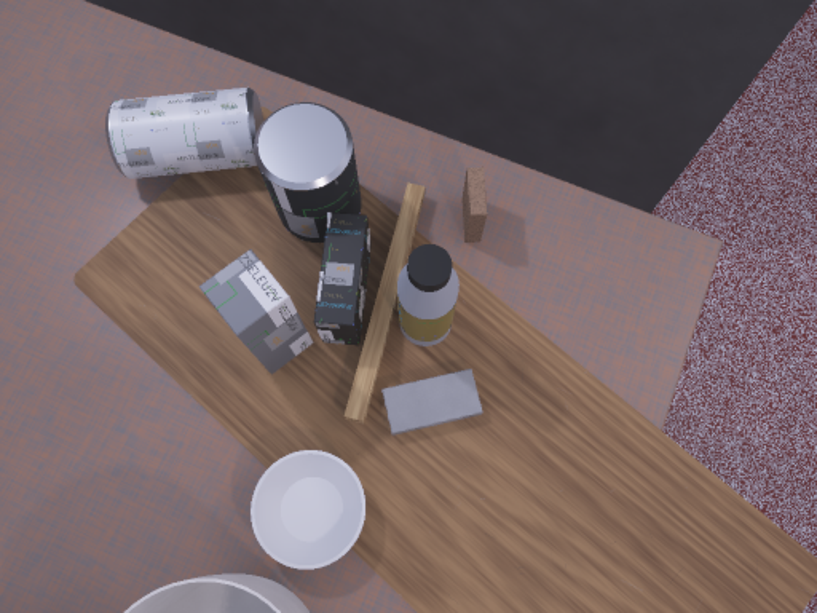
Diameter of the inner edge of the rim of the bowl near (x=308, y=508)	8.0 cm
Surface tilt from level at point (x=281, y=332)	90 degrees
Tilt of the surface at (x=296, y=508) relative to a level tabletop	0 degrees
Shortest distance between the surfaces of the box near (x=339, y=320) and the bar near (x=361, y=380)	0.5 cm
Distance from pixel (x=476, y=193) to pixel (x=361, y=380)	17.6 cm
